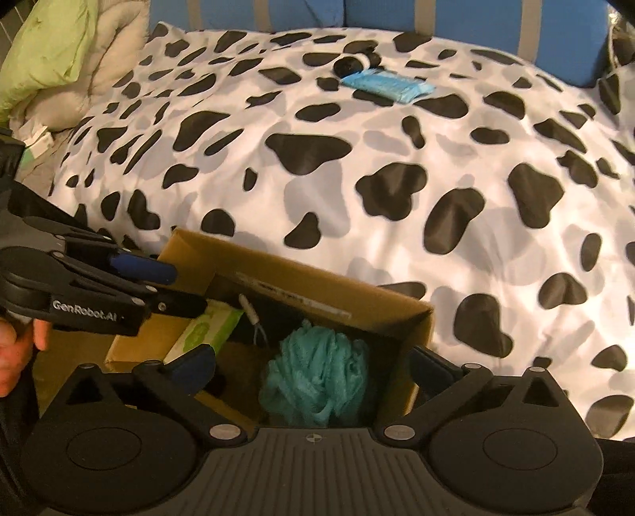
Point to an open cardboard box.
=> (330, 294)
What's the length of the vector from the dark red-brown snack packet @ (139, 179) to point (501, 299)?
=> This photo doesn't show any dark red-brown snack packet.
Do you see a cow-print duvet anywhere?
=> Yes.
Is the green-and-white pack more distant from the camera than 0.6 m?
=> No.
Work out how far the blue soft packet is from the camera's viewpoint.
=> Roughly 0.352 m.
